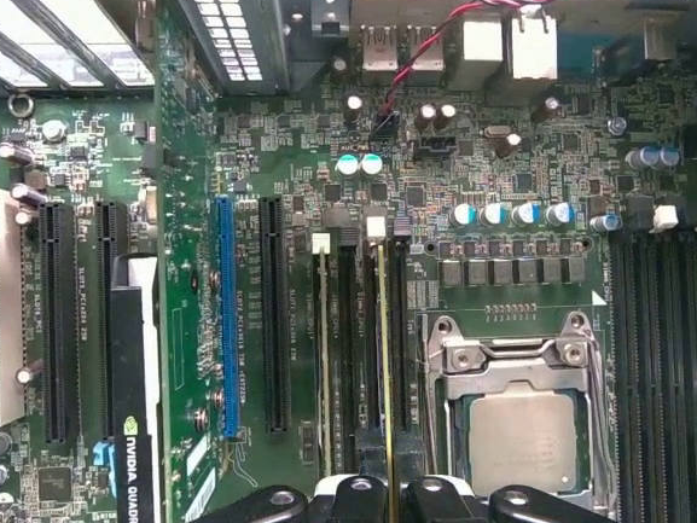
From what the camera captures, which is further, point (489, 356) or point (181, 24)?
point (489, 356)

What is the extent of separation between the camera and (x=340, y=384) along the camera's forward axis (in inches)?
7.42

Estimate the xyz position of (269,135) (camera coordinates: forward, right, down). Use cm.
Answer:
(19.3, -3.1, -5.0)

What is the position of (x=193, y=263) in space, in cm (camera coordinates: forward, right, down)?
(14.3, -4.6, 0.1)

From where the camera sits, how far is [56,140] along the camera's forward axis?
7.36 inches

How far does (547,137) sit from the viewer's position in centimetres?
19.9

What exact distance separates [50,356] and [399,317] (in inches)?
5.17

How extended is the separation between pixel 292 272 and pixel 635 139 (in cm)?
15.5

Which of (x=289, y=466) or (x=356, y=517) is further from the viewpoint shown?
(x=289, y=466)

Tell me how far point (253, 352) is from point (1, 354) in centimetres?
8.8

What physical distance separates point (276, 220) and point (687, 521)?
209 mm

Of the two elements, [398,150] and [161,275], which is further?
[398,150]

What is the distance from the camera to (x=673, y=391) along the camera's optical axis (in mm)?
195

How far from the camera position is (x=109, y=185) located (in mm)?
189

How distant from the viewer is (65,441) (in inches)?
7.26

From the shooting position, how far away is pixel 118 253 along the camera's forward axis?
18.2 cm

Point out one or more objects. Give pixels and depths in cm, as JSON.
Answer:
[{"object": "white end clip", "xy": [376, 226], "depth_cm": 17.5}, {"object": "socket", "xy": [522, 431], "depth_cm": 18.7}]

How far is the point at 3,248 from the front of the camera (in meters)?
0.174
